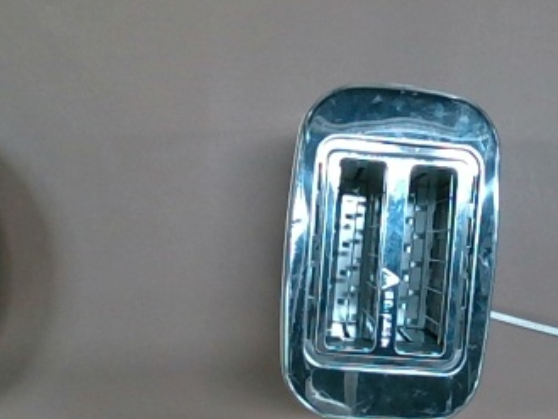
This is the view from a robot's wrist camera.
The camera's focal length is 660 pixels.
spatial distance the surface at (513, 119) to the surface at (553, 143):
48mm
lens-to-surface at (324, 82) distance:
664mm
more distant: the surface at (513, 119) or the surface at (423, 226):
the surface at (513, 119)
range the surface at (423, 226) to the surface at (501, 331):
168mm
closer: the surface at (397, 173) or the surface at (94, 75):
the surface at (397, 173)
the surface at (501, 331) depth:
638mm
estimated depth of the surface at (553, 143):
644mm
